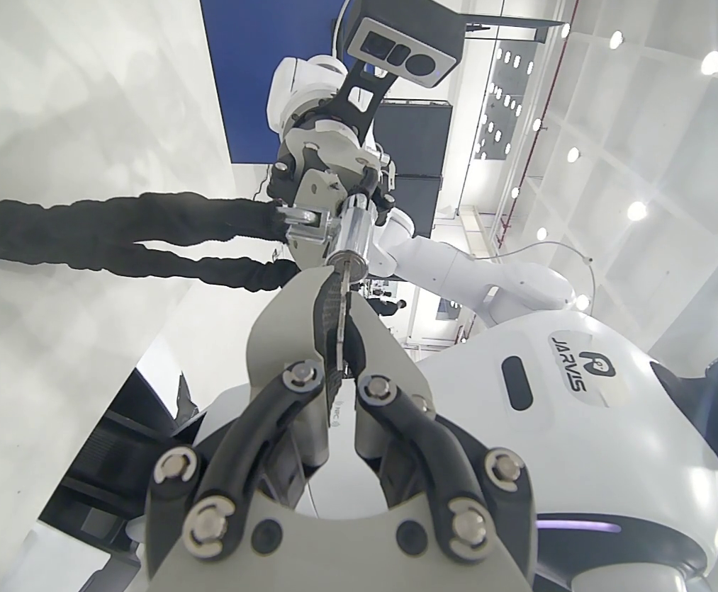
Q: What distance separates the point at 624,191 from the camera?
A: 4.49 meters
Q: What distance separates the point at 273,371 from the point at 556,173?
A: 6.88 meters
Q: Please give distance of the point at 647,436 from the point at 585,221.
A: 5.96 meters
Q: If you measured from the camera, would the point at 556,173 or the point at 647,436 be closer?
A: the point at 647,436
